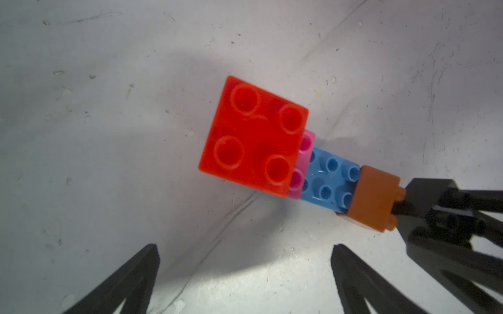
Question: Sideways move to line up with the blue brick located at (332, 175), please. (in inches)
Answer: Right 2.0 inches.

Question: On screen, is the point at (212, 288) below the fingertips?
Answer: Yes.

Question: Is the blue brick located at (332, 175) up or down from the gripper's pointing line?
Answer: Up.

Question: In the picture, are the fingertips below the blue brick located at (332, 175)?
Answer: Yes.

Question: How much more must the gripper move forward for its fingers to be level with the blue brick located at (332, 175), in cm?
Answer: 2.8 centimeters.

